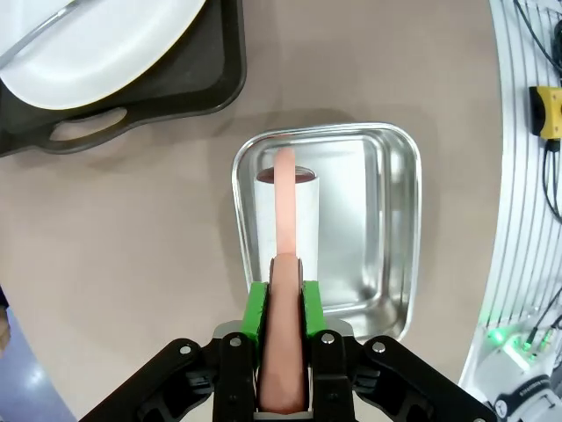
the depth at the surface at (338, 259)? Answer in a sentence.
From the viewpoint of this photo, the surface at (338, 259) is 28.3 cm away.

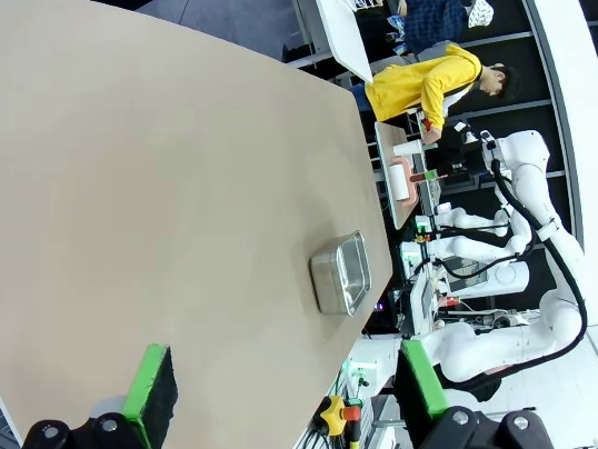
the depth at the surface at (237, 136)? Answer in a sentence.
From the viewpoint of this photo, the surface at (237, 136) is 53.7 cm away.

